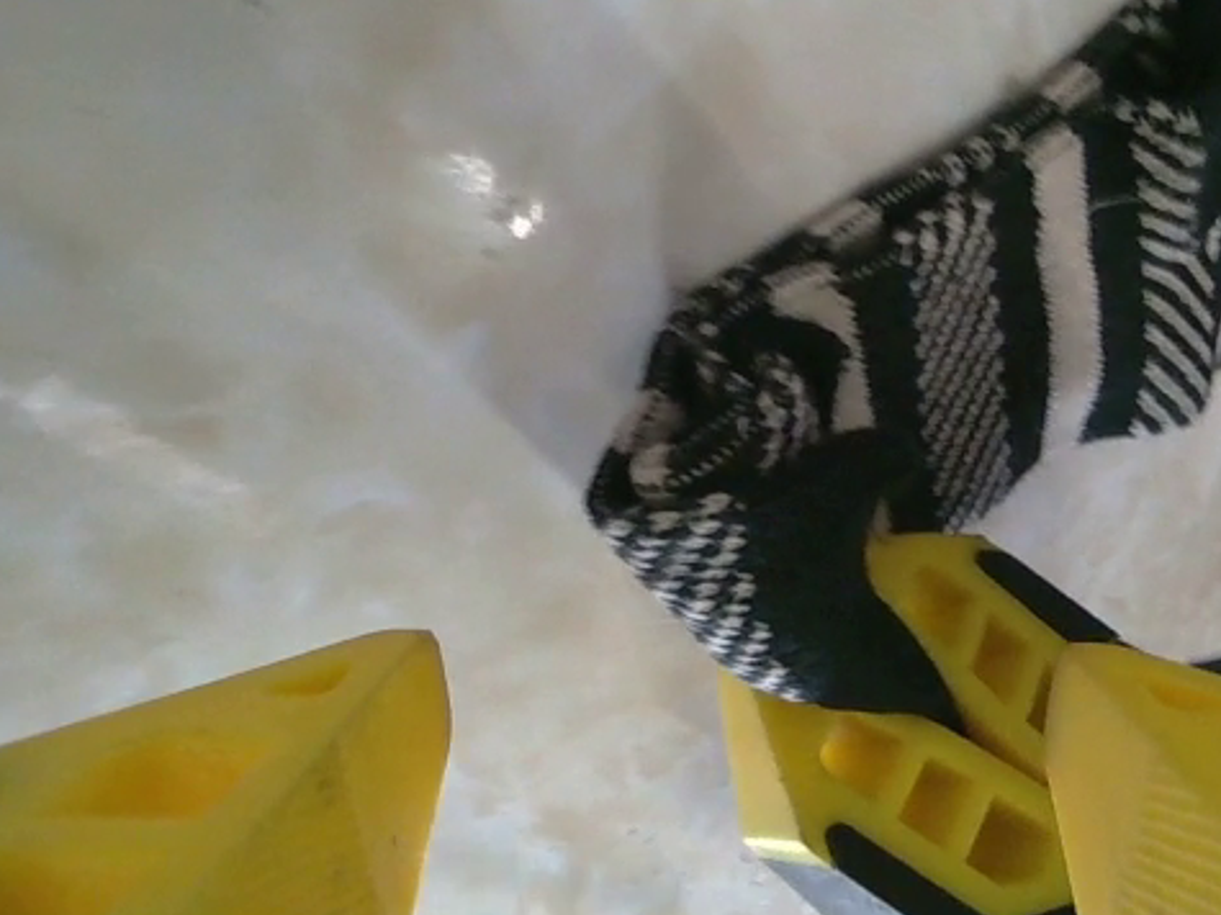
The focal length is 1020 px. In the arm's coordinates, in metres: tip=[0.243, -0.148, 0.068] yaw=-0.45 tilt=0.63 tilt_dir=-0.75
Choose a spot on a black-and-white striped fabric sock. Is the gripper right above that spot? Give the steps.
Black-and-white striped fabric sock: pixel (1070, 286)
Going straight down, the gripper lands at: (502, 371)
Error right in the picture ≈ 0.096 m
Error up in the picture ≈ -0.015 m (measured parallel to the ground, though from here the point appears above the landing spot)
Picture right, in the arm's axes = (cos(yaw), sin(yaw)) = (cos(-0.45), sin(-0.45)) = (0.900, -0.435)
Picture up, in the arm's axes = (-sin(yaw), cos(yaw)) = (0.435, 0.900)
Move = error right × picture right + error up × picture up = 0.096 × (0.900, -0.435) + (-0.015) × (0.435, 0.900) = (0.080, -0.055) m
New position = tip + move = (0.243, -0.148) + (0.080, -0.055) = (0.323, -0.203) m
Distance to move = √(0.080² + (-0.055)²) = 0.097 m
Lined up (within 0.02 m)? 0.097 ≥ 0.02, so no
